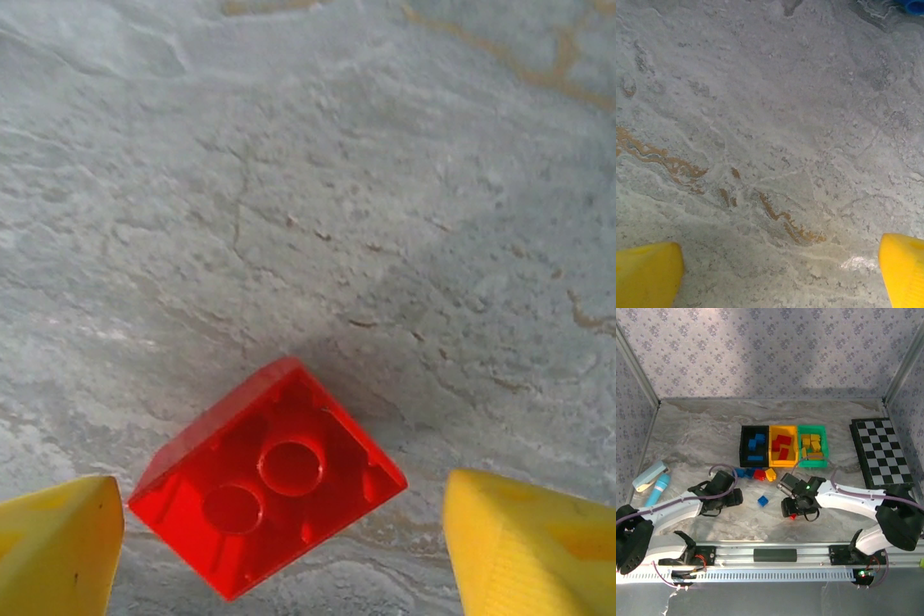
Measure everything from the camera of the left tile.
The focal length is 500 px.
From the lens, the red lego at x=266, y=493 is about 10 centimeters away.
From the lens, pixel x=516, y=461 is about 12 centimeters away.
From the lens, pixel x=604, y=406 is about 11 centimeters away.
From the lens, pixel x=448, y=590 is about 13 centimeters away.
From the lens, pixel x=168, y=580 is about 13 centimeters away.
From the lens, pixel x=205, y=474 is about 10 centimeters away.
